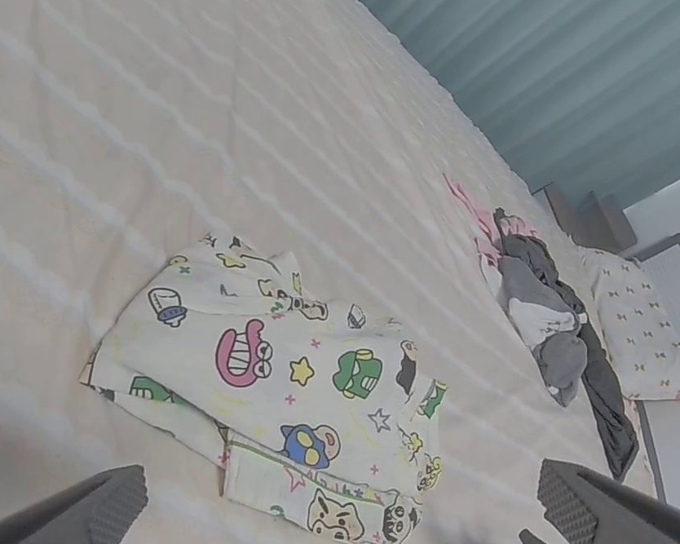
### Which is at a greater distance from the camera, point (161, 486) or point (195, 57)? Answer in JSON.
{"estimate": "point (195, 57)"}

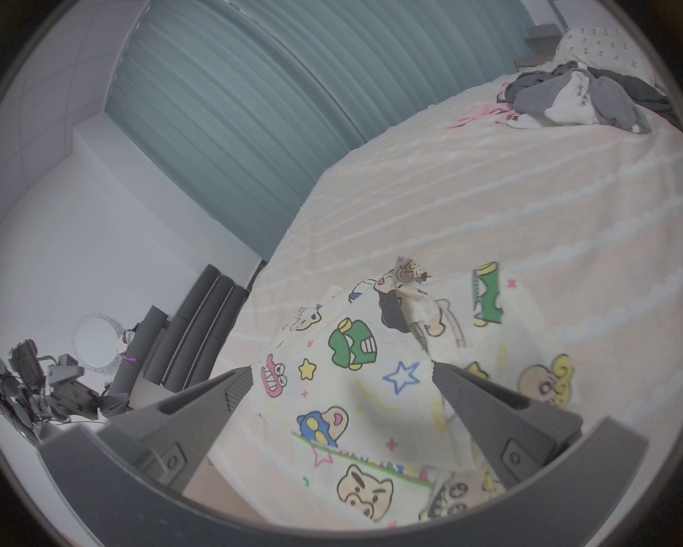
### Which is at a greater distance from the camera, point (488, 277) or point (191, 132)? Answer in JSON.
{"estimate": "point (191, 132)"}

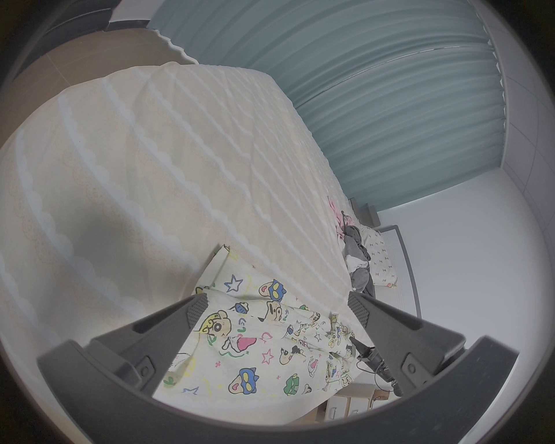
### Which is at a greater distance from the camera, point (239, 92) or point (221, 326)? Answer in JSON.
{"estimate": "point (239, 92)"}

